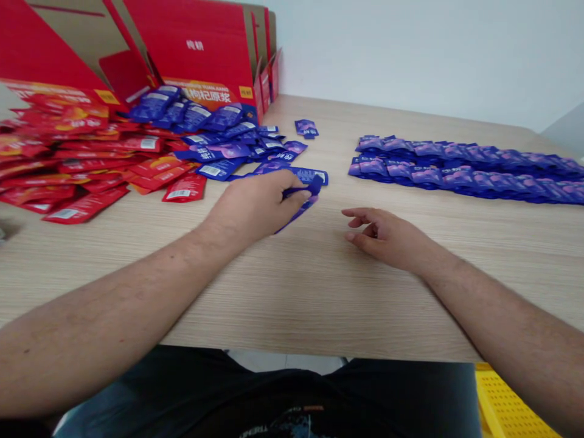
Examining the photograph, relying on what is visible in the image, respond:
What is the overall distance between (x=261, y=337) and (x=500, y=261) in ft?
1.29

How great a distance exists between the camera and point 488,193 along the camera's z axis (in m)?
0.38

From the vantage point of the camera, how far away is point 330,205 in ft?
1.19

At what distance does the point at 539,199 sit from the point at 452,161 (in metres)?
0.21

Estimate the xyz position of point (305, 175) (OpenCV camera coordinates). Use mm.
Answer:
(29, -122, 402)

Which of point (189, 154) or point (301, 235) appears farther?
point (189, 154)

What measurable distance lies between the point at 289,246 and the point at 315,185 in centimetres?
13.4

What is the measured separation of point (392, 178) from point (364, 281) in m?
0.30

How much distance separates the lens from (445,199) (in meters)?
0.39

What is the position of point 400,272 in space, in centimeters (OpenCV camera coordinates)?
(16.3, 10.7, 26.9)

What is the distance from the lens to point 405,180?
0.41 meters

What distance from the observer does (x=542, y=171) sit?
16.79 inches

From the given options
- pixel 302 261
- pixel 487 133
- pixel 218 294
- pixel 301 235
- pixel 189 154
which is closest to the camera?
pixel 218 294

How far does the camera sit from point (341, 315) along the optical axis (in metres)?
0.23

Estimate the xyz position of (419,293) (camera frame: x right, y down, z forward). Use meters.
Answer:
(0.179, 0.139, 0.248)

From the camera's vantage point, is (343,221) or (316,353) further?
(343,221)

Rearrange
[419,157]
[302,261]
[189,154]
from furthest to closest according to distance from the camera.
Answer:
[419,157] > [189,154] > [302,261]

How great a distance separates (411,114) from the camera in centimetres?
68.9

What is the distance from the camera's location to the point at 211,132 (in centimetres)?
45.6

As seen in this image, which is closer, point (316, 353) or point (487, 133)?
point (316, 353)

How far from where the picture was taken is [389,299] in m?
0.24

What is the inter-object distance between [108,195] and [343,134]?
59.6 cm

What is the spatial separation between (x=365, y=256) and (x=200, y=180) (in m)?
0.36
